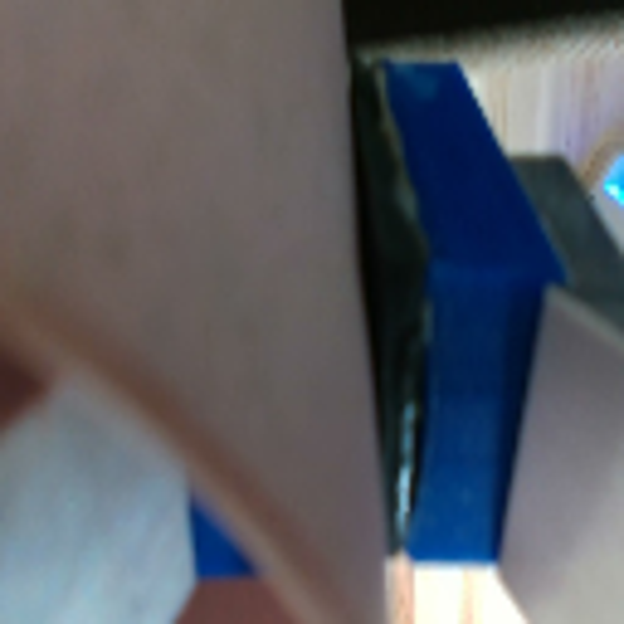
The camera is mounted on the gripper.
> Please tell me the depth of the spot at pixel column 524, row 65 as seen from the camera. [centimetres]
60.2
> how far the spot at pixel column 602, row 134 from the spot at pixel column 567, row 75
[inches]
2.6
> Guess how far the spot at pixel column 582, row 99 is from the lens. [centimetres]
62.0
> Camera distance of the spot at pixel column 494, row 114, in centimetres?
61.5
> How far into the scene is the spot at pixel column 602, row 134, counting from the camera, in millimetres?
635
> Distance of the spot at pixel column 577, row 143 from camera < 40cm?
no
